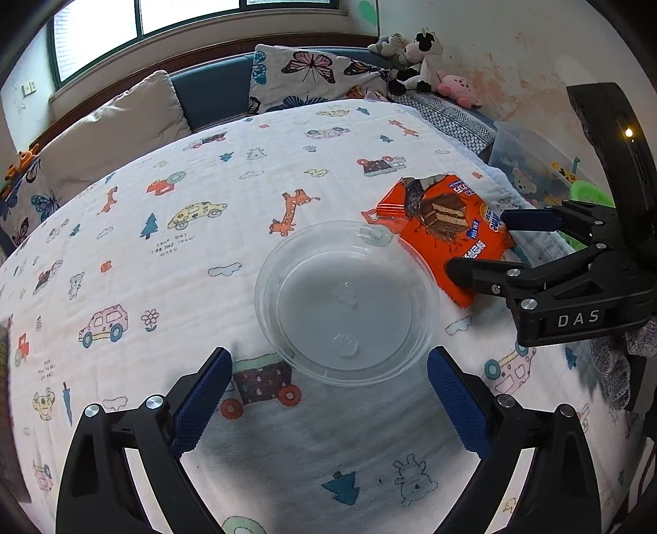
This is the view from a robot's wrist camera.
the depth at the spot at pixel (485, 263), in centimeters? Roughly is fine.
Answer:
About 12 centimeters.
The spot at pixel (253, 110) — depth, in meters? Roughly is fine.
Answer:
Estimated at 0.77 meters.
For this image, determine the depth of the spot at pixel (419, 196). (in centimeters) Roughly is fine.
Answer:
16 centimeters, roughly.
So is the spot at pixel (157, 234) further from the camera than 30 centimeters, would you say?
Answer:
no
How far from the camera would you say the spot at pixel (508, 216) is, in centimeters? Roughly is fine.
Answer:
Depth: 17 centimeters.
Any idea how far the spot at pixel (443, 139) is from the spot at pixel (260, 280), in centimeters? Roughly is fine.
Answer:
It's about 30 centimeters.
